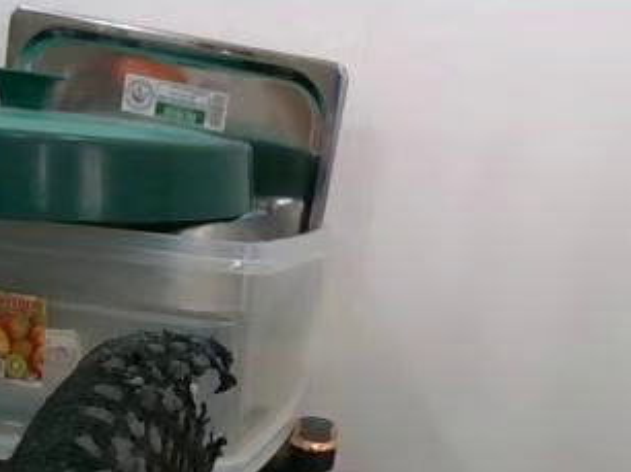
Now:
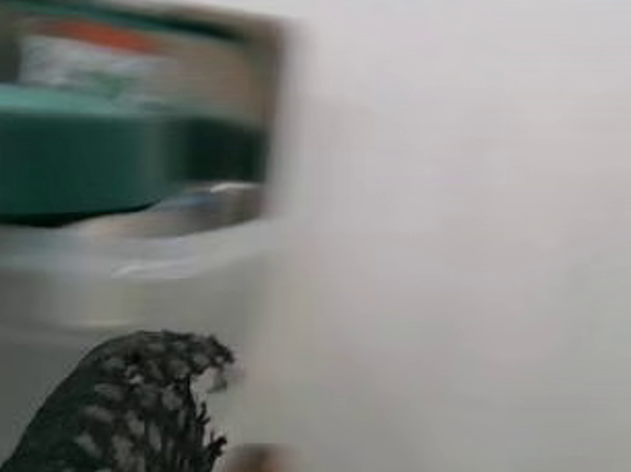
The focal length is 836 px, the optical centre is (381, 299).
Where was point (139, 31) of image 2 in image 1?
[216, 70]
